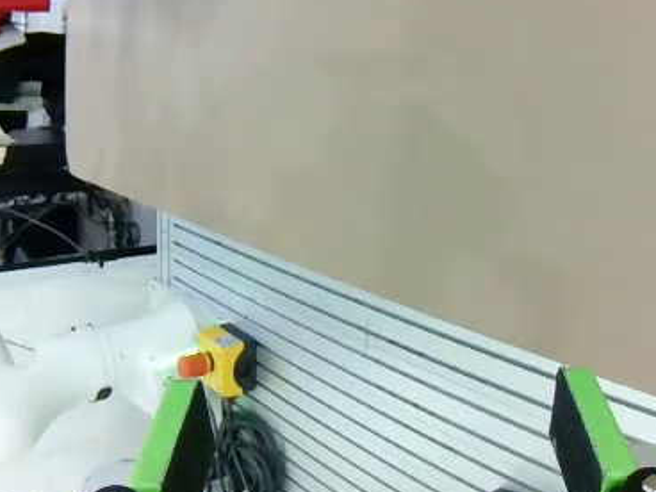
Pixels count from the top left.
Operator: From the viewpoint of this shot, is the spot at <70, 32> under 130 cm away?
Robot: Yes.
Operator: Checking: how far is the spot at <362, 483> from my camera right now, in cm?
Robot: 77.3 cm.
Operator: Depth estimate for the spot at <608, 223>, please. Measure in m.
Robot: 0.345 m.
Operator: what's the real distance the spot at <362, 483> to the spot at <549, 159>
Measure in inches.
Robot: 21.3 in.
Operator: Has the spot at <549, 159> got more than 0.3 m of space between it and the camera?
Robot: Yes.
